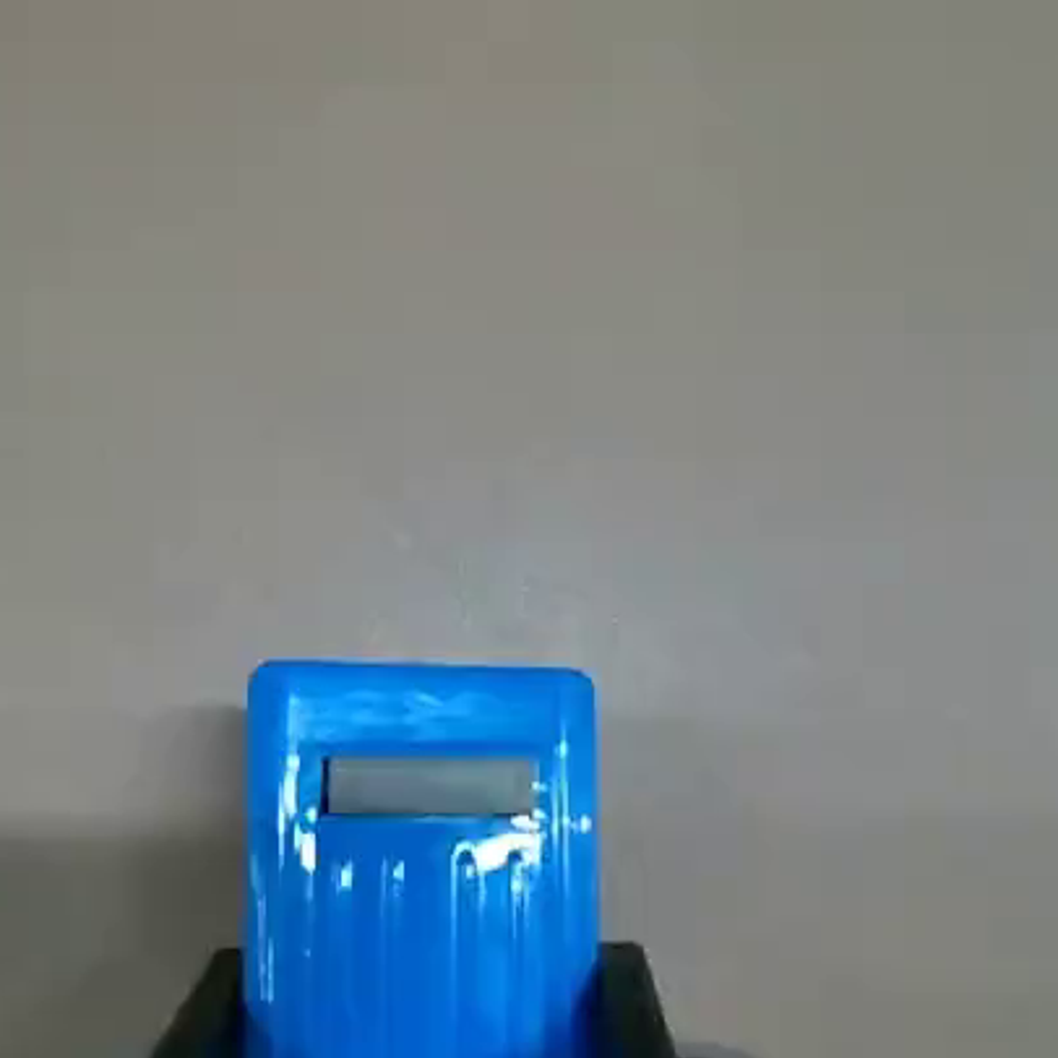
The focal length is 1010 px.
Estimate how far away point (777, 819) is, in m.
0.204
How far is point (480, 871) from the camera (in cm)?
13.7
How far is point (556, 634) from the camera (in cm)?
20.2
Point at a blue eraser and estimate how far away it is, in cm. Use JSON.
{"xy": [420, 910], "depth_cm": 13.5}
